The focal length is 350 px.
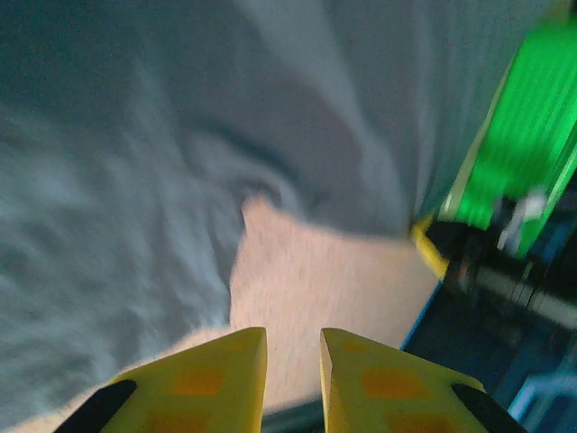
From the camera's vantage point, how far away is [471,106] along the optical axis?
43.2 cm

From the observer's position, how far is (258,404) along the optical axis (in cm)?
7.9

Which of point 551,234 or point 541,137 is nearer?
point 541,137

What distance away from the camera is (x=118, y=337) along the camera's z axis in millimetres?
211

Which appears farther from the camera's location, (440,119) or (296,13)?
(440,119)

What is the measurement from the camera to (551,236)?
2.140ft

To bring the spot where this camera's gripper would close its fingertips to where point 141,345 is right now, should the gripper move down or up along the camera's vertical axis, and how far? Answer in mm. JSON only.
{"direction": "down", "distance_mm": 49}

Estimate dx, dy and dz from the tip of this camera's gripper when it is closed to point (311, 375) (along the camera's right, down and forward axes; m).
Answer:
(0.028, 0.167, 0.347)

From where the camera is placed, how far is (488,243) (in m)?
0.382

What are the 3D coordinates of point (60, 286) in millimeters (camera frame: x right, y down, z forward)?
(-114, 35, 173)

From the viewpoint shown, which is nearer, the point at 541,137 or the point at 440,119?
the point at 440,119

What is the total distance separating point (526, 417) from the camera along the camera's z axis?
0.604 metres

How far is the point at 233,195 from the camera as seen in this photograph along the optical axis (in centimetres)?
22.6

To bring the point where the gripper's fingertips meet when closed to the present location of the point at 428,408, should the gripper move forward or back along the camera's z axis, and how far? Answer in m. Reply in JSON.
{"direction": "back", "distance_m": 0.036}

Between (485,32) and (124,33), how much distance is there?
386mm

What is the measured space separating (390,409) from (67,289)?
0.576ft

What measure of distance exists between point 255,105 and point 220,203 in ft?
0.208

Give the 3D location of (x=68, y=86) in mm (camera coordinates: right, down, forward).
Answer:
(-89, -52, 140)

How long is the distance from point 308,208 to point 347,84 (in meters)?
0.100

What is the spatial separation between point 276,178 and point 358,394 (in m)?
0.196

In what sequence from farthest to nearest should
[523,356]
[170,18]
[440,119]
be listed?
[523,356] → [440,119] → [170,18]

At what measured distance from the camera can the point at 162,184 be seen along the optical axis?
18.8 centimetres

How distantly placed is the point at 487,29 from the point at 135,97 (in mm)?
389

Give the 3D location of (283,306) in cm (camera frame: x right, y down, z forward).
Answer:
(-0.5, 8.4, 32.6)

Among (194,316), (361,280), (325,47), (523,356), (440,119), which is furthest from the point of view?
(523,356)

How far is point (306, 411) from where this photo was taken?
1.528 ft

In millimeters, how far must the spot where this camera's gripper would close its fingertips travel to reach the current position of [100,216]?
127
